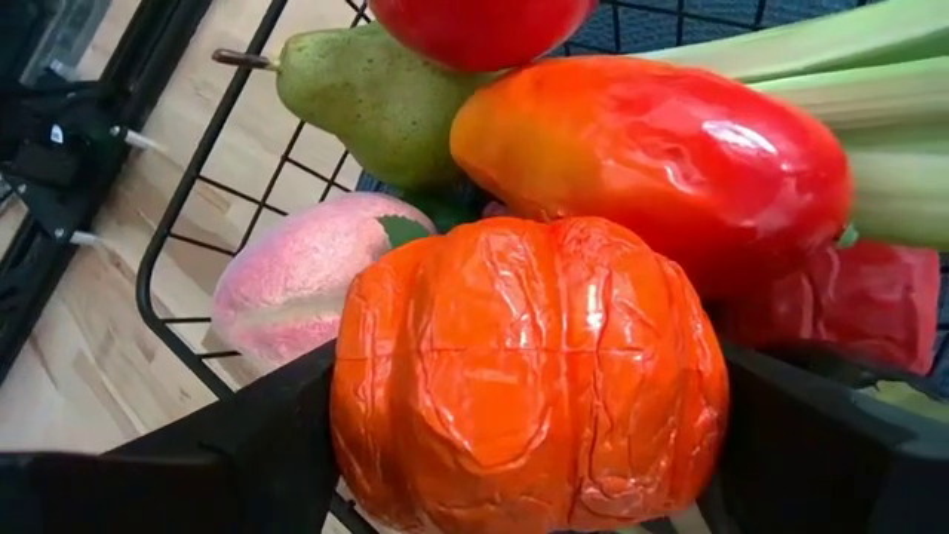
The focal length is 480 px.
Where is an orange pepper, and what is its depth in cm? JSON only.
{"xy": [527, 370], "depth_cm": 7.2}
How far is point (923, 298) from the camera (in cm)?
13.3
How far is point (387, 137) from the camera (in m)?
0.19
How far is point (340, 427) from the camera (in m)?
0.08
